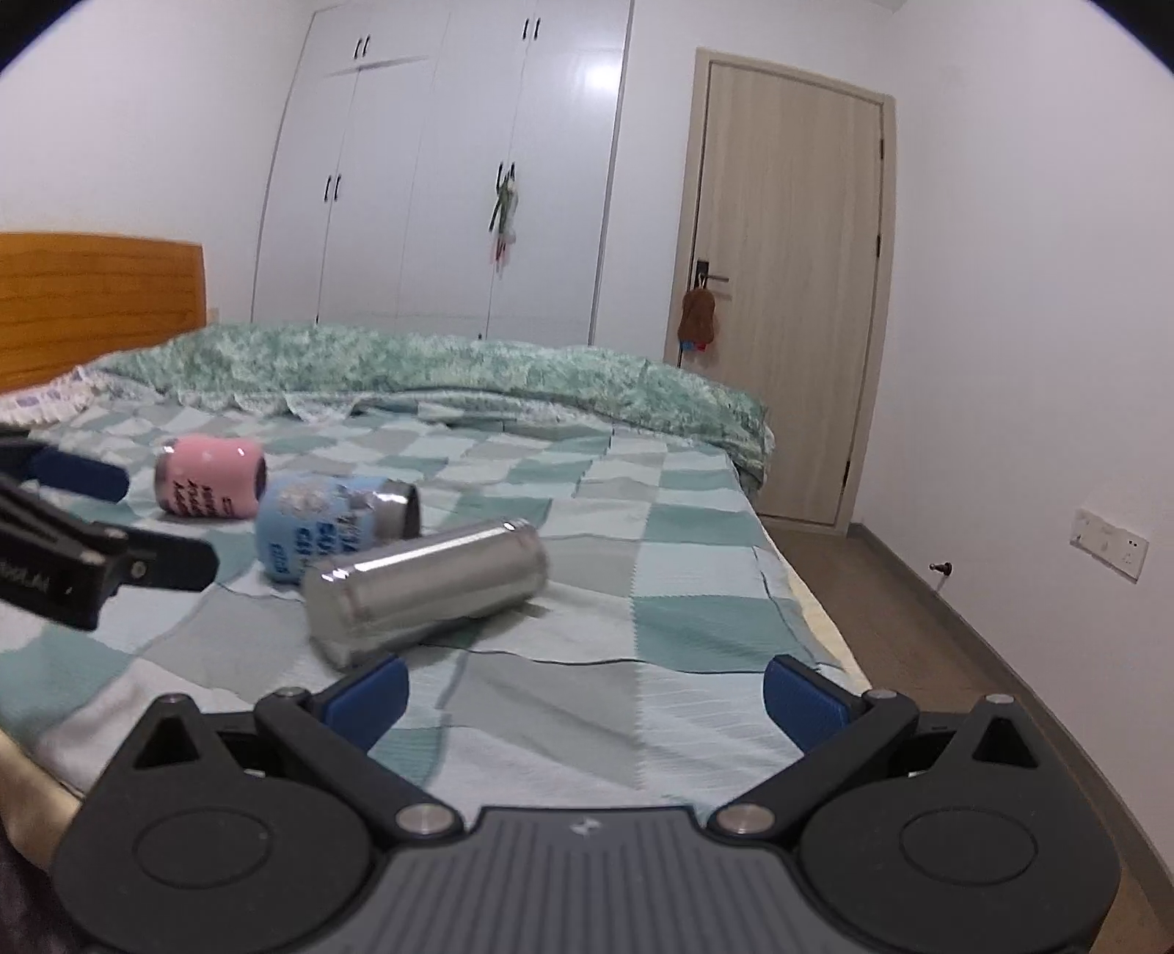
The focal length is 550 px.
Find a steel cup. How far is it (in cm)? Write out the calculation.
Location: (426, 579)
Opposite edges: (407, 540), (440, 626)
Apparent size = sqrt((440 - 407)**2 + (626 - 540)**2) = 92 px
Real size ~ 5.3 cm
Distance = focal length * real size / apparent size = 550 * 5.3 / 92 = 31.7 cm
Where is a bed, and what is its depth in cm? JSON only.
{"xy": [661, 624], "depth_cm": 33.4}
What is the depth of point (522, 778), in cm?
19.5
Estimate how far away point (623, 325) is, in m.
2.09
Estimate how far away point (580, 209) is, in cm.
194.9
